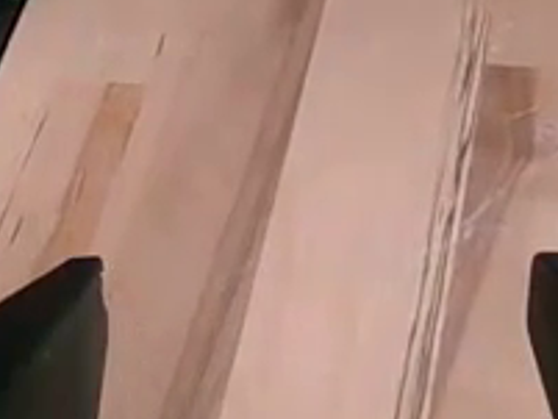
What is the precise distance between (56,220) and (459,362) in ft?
0.349

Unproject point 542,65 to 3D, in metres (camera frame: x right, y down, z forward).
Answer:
(0.063, -0.035, 0.215)

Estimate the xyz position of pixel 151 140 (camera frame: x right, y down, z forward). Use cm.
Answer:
(-3.3, -1.8, 23.4)

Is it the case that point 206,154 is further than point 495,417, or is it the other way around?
point 206,154

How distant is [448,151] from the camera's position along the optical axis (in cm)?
21.2

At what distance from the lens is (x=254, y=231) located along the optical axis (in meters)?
0.216

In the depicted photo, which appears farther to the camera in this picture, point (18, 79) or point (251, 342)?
point (18, 79)

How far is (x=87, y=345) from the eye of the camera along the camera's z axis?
94 millimetres

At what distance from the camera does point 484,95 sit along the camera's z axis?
0.215 meters

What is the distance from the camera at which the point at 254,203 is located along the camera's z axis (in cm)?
21.9

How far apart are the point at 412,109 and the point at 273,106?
0.035 m

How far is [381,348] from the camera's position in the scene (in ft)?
0.643

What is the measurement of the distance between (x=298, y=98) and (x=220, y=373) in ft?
0.234

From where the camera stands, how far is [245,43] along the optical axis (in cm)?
24.0

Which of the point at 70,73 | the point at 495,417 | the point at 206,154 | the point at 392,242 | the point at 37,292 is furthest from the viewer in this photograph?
the point at 70,73

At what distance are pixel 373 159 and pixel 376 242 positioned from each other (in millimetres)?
21

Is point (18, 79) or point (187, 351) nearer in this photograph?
point (187, 351)

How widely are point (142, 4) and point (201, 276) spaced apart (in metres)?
0.088

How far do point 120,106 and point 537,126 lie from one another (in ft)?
0.353

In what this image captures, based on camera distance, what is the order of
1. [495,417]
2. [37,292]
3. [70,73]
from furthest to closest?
[70,73] > [495,417] > [37,292]

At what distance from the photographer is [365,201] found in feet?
0.694

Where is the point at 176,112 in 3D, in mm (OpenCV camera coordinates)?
(-27, -26, 236)

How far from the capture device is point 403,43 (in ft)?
0.747
